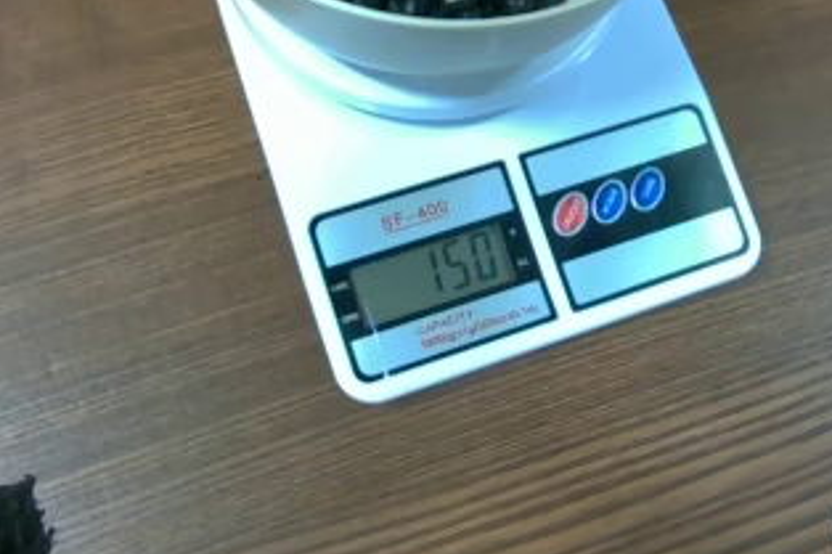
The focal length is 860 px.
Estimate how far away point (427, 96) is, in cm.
27.1
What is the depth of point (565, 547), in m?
0.277
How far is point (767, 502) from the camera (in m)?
0.287
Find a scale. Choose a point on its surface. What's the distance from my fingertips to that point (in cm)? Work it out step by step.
Where the fingertips would meet: at (456, 539), depth ≈ 9.5 cm
Scale: at (512, 208), depth ≈ 28.6 cm
Ahead = object depth - fingertip depth = 28.6 - 9.5 = 19.1 cm
Right of the fingertips ≈ 1.7 cm
Down from the fingertips ≈ -4.3 cm
Total distance = √(ahead² + right² + down²) = √(19.1² + 1.7² + (-4.3)²) = 19.7 cm
